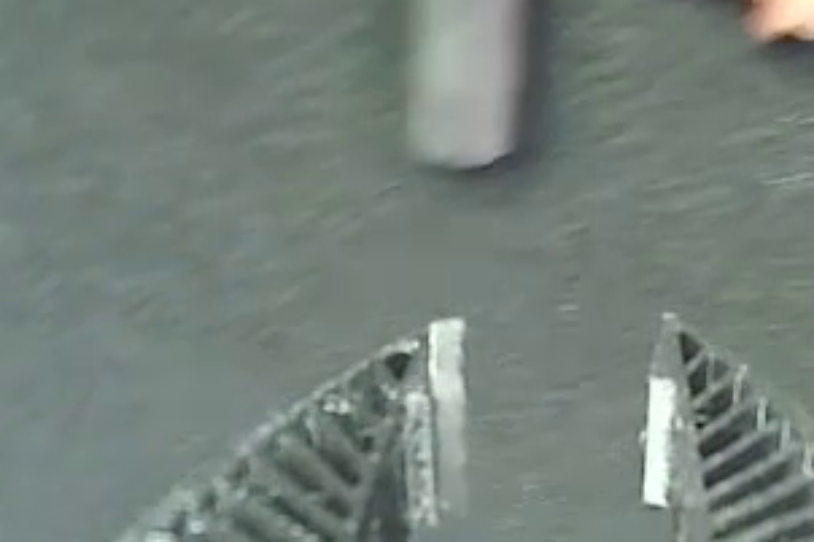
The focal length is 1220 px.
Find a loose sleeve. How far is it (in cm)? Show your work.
Pixel: (467, 33)
Opposite edges: (408, 36), (532, 36)
Apparent size = 532 - 408 = 124 px
Physical size ~ 1.7 cm
Depth = focal length * physical size / apparent size = 1220 * 1.7 / 124 = 16.7 cm
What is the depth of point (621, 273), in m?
0.188
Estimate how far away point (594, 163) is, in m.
0.181
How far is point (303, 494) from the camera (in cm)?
10.3
